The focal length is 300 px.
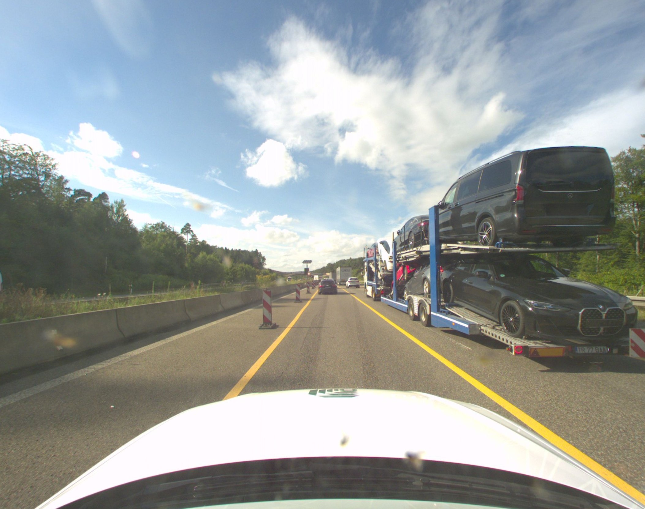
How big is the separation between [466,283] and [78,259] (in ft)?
132

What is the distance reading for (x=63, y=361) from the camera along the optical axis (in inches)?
229

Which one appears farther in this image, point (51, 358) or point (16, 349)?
point (51, 358)

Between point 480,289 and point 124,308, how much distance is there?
29.3ft

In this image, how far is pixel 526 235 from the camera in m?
5.30

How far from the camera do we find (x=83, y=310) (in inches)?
281

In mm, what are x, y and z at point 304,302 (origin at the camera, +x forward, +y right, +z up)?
(18762, -1108, -3071)

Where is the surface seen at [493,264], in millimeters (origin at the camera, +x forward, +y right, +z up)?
(6553, 3841, -228)

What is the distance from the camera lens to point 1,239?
26.6 m

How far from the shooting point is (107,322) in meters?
7.37

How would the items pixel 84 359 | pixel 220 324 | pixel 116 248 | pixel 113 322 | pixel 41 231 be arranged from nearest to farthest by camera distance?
pixel 84 359, pixel 113 322, pixel 220 324, pixel 41 231, pixel 116 248

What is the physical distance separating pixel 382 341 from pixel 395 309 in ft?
23.7

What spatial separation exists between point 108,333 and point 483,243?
9.08 meters

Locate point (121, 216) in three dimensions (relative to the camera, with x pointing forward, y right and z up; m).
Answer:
(65.23, -42.63, 7.88)

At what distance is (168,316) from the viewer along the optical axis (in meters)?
9.99

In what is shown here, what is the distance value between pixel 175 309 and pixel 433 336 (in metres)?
8.60

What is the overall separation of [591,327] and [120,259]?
65.4 m

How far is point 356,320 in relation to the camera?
10471mm

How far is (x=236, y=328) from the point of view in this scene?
9.19 metres

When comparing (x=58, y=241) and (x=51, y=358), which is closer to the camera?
(x=51, y=358)

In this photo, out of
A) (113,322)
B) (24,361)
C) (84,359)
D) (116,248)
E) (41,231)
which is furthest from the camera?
(116,248)

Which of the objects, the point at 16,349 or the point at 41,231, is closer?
the point at 16,349

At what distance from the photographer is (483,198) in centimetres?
646
